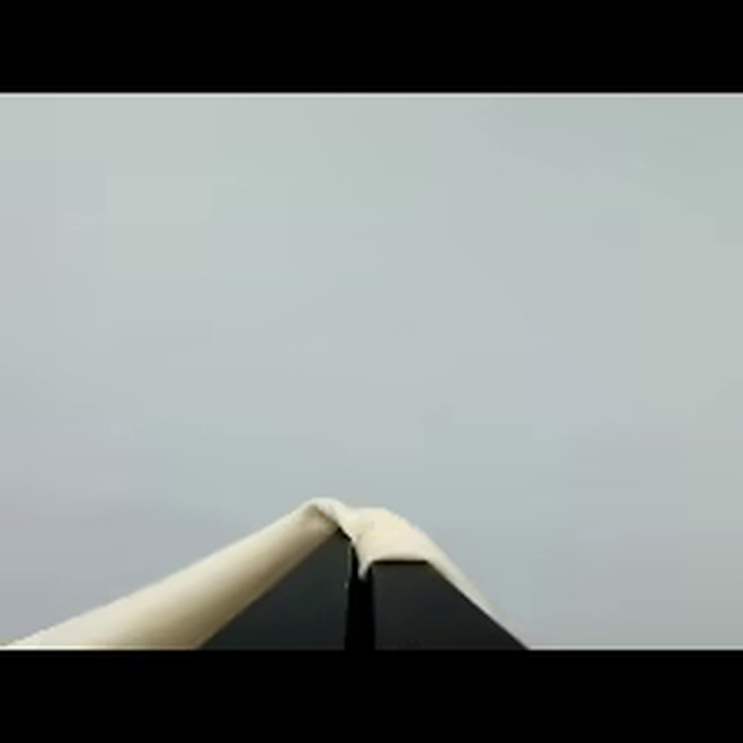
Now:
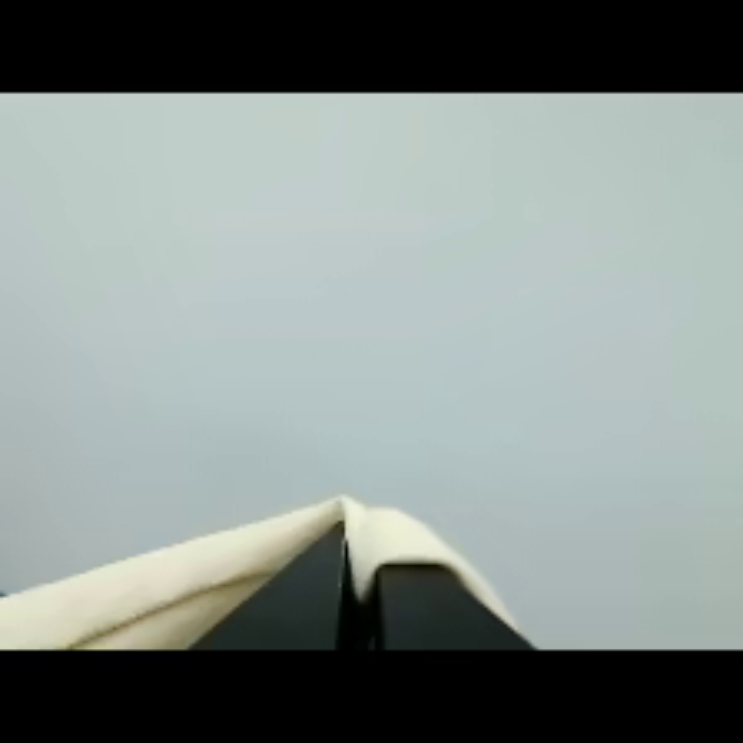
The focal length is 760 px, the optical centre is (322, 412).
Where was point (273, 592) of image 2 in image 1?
on the gripper
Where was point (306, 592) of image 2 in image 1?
on the gripper
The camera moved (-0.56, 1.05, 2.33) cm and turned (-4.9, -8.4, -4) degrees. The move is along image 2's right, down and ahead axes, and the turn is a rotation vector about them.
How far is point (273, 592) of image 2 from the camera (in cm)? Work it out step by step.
Match in image 1: it moves with the camera, so can't triangulate
Depth by eye ≈ 12.4 cm
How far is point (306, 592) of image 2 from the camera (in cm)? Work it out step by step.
Match in image 1: it moves with the camera, so can't triangulate
Depth by eye ≈ 12.3 cm
